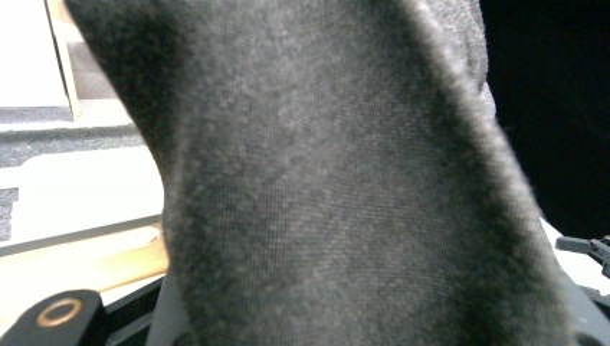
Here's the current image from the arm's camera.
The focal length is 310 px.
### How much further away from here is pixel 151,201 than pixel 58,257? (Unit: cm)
15

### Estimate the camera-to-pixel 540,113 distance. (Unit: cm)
118

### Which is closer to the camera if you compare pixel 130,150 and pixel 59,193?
pixel 59,193

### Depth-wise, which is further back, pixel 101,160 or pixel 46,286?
pixel 101,160

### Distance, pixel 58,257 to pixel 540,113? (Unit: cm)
147

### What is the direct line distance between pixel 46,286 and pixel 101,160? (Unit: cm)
21

